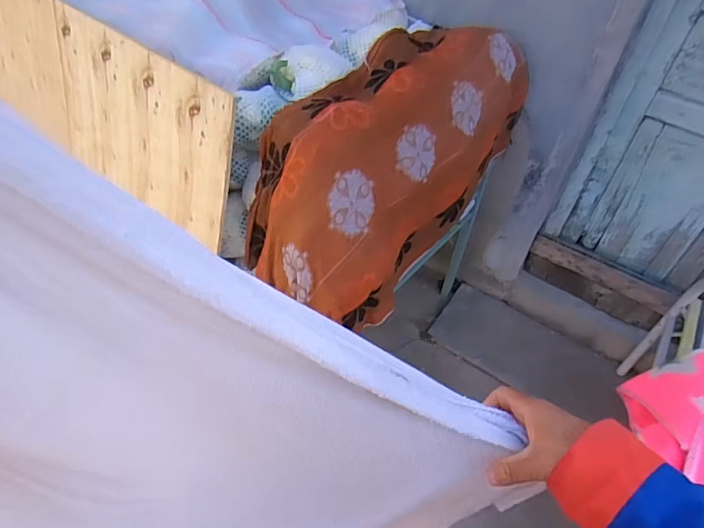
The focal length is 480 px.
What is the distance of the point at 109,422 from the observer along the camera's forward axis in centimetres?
38.7

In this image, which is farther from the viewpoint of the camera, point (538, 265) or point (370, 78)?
point (538, 265)

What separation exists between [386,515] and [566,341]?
4.954ft

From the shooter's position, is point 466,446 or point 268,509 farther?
point 268,509

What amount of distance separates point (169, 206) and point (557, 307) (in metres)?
1.380

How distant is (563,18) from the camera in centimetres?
123.6

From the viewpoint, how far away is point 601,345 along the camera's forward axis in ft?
5.696

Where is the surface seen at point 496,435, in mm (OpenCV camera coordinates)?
(124, 148, 412)

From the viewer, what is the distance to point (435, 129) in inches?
44.72

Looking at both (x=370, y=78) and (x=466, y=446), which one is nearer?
(x=466, y=446)

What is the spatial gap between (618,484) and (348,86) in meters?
0.984

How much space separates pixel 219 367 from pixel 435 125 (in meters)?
0.911

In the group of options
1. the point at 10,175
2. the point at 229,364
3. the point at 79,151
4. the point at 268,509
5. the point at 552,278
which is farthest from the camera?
the point at 552,278

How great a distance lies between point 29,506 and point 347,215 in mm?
735

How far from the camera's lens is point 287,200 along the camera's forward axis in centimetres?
100.2

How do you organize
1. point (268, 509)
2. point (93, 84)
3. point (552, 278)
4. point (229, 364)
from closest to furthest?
point (229, 364)
point (268, 509)
point (93, 84)
point (552, 278)

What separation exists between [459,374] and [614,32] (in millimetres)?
1122

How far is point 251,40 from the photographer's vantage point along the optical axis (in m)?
1.161

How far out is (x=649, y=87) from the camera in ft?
4.275

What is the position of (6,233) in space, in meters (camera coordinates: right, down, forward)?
(-0.202, -0.018, 0.281)

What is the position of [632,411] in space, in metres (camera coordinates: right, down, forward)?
(0.664, 0.349, 1.138)

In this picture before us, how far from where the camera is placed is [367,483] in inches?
18.38

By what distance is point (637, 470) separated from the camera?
338 mm
